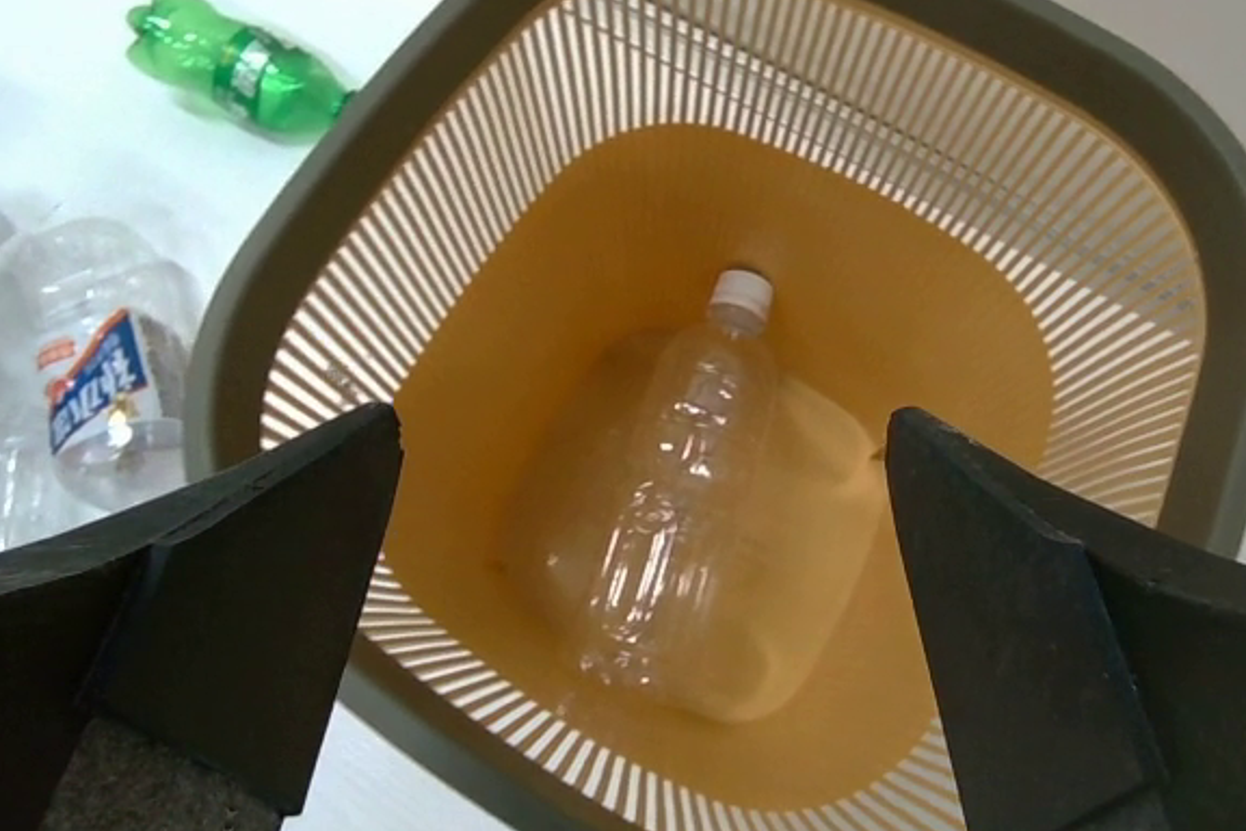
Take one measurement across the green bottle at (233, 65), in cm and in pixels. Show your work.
Physical size ≈ 5.3 cm
Opposite edges: (216, 100), (253, 27)
Size in the image = √((253 - 216)² + (100 - 27)²) = 82 px
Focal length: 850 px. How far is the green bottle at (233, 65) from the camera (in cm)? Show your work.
Depth = focal length × physical size / size in the image = 850 × 5.3 / 82 = 54.9 cm
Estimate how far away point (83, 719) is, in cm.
7.0
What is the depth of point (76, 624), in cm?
7.0
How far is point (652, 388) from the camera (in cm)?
43.4
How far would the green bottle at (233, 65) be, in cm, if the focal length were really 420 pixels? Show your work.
Depth = focal length × physical size / size in the image = 420 × 5.3 / 82 = 27.1 cm
